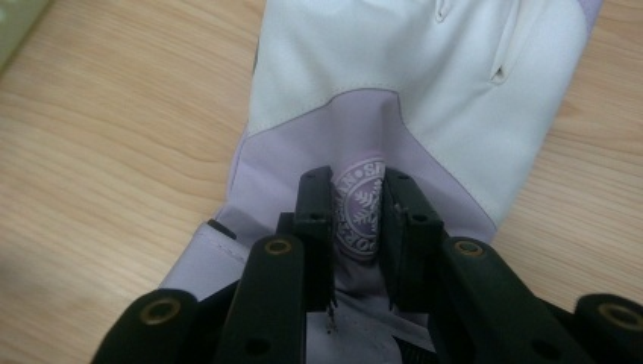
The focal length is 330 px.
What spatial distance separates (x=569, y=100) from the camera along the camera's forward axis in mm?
164

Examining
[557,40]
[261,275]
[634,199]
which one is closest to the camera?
[261,275]

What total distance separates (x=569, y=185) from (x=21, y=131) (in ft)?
0.964

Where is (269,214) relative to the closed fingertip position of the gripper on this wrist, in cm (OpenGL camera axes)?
(-3.1, -0.7, -2.7)

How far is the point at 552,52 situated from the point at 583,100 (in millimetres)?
76

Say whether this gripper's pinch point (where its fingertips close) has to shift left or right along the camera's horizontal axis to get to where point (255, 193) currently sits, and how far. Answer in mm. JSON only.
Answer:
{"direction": "left", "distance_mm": 36}

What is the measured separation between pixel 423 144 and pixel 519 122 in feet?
0.113

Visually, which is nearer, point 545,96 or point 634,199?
point 545,96

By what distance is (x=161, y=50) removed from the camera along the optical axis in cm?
19.5

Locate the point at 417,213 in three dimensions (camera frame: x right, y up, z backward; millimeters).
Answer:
(22, -7, -77)

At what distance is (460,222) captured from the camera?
11.6 cm

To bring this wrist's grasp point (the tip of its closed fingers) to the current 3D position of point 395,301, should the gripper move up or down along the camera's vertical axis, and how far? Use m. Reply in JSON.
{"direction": "down", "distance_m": 0.023}

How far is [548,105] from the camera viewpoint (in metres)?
0.114

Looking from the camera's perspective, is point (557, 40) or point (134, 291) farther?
point (134, 291)

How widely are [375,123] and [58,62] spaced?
0.211 meters

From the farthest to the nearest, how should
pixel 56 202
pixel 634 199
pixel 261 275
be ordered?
pixel 56 202, pixel 634 199, pixel 261 275

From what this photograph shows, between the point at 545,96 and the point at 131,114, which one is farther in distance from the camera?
the point at 131,114

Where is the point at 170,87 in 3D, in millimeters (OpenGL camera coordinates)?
(-86, 54, -188)

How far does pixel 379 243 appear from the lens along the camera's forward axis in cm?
9.6

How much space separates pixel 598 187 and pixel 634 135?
0.106 ft

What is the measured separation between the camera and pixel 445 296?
0.071 metres

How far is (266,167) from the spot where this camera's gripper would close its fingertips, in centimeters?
3.5

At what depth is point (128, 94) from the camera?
19.0cm

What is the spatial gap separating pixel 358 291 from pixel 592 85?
0.162 meters

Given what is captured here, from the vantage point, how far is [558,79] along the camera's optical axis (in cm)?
11.1

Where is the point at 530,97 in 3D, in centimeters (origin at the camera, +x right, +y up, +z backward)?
(7.2, 2.9, -11.3)

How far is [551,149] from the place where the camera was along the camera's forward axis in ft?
0.521
